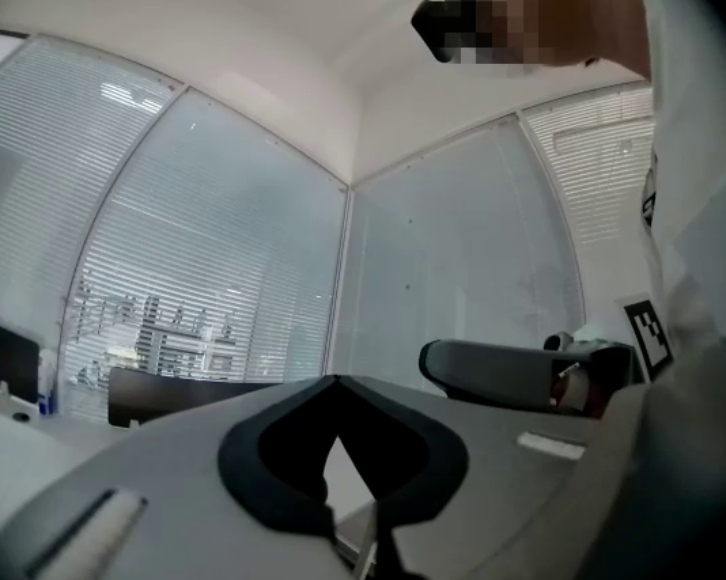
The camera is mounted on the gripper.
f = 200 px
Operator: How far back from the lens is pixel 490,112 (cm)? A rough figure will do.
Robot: 78
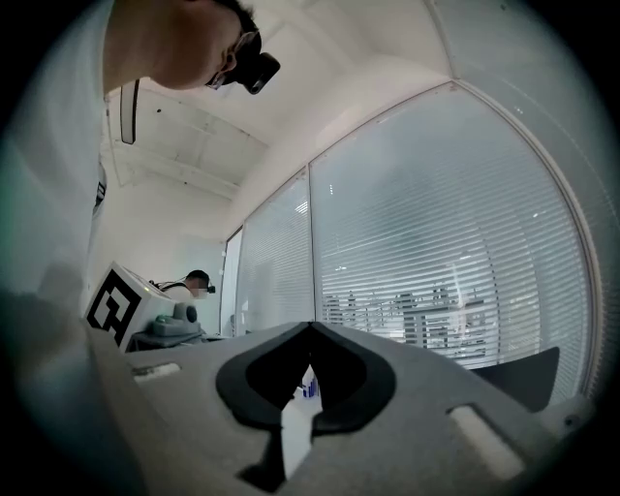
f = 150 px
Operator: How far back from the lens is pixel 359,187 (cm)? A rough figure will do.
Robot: 74
